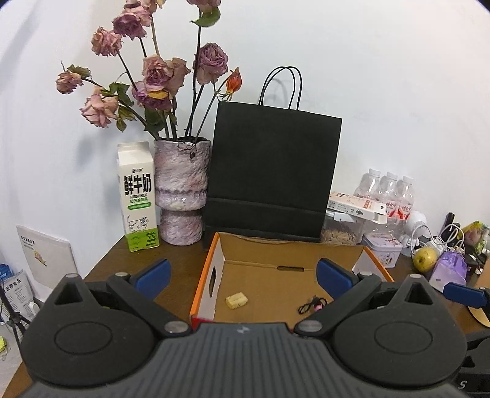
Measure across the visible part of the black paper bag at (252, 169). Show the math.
Real size ≈ 25.4 cm
Edge pixels: (209, 164), (332, 181)
Apparent size = √((332 − 209)² + (181 − 164)²) = 124 px
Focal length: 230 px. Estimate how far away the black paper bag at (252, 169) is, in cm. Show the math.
Distance = focal length × real size ÷ apparent size = 230 × 25.4 ÷ 124 = 47.1 cm
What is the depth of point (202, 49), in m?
0.313
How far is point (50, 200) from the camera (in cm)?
62.5
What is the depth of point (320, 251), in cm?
45.8
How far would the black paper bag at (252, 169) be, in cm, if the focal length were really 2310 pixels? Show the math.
Distance = focal length × real size ÷ apparent size = 2310 × 25.4 ÷ 124 = 473.2 cm
